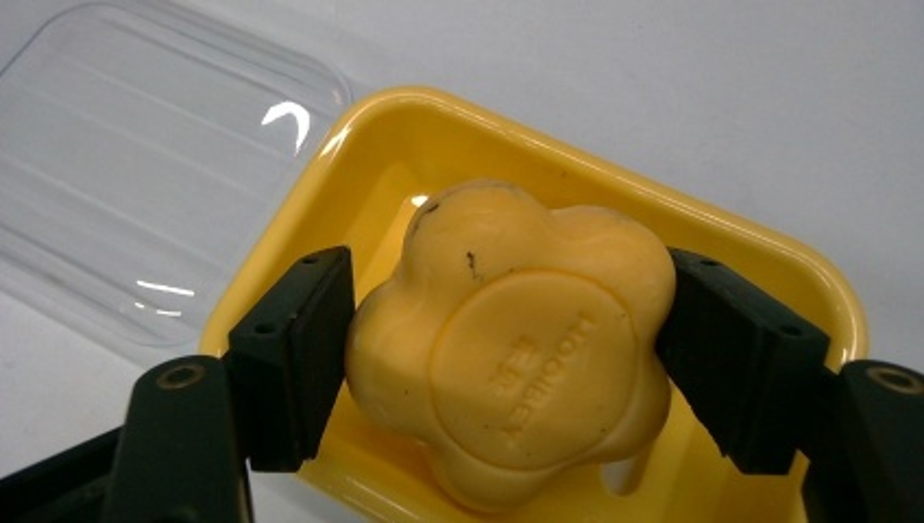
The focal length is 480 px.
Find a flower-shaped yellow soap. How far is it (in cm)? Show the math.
Pixel: (504, 367)
Opposite edges: (357, 312), (668, 390)
Size in the image = sqrt((668 - 357)**2 + (390 - 312)**2) = 321 px
True size ~ 5.3 cm
Depth = focal length * true size / size in the image = 480 * 5.3 / 321 = 7.9 cm
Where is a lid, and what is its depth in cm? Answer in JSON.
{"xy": [168, 116], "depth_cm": 15.8}
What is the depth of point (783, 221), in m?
0.15
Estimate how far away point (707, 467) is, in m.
0.11
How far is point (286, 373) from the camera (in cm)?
6.6
